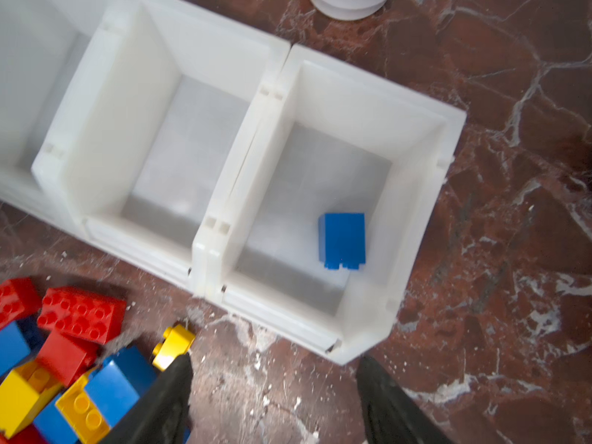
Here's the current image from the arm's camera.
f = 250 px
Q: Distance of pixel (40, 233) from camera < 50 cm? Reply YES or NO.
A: YES
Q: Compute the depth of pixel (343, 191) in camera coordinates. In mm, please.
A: I'd estimate 239 mm.
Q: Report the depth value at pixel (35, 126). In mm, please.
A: 227 mm, roughly.
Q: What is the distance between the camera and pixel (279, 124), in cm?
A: Estimated at 17.0 cm.
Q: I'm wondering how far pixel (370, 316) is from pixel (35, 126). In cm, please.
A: About 34.8 cm, straight-line.
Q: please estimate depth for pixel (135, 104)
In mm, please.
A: Roughly 194 mm.
